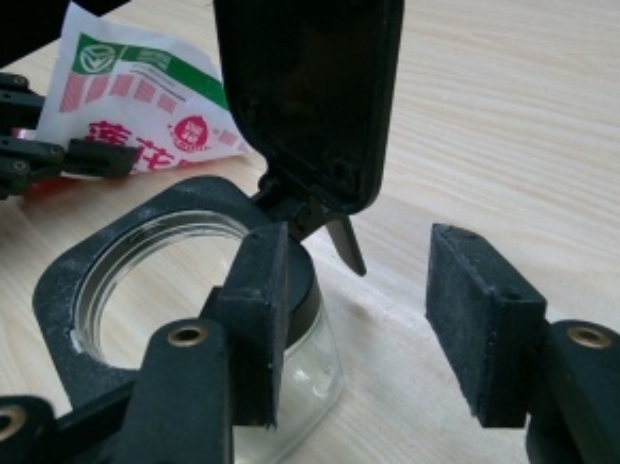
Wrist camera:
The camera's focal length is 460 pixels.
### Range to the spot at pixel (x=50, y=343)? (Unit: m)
0.130 m, roughly.

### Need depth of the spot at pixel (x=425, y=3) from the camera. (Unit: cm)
It's about 40.2 cm away.

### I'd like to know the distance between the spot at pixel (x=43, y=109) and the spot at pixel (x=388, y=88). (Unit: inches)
Around 9.0 in, point to point.

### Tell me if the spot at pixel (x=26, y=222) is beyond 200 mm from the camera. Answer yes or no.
Yes

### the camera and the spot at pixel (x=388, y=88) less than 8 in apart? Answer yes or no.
Yes

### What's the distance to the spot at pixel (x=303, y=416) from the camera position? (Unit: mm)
175 mm.

